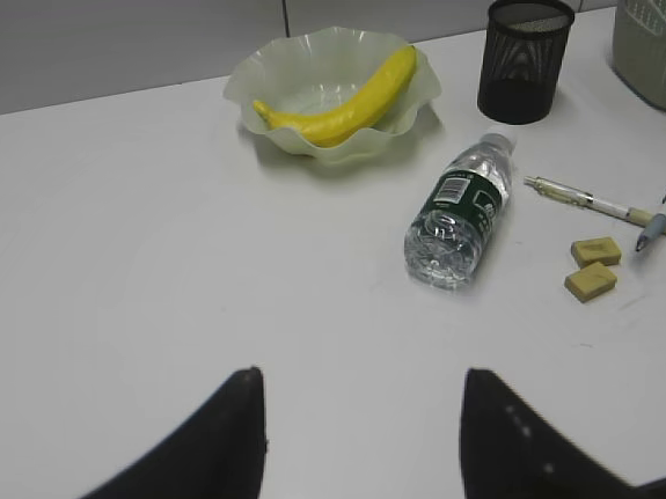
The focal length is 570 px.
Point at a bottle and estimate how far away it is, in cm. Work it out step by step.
Position in the image: (447, 236)
Endpoints: (434, 189), (497, 219)
Size in pixels = sqrt((497 - 434)**2 + (219 - 189)**2) = 70 px
True size ~ 5.6 cm
Depth = focal length * true size / size in pixels = 570 * 5.6 / 70 = 45.6 cm
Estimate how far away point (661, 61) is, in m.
0.566
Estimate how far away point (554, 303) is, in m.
0.436
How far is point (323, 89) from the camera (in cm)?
65.5
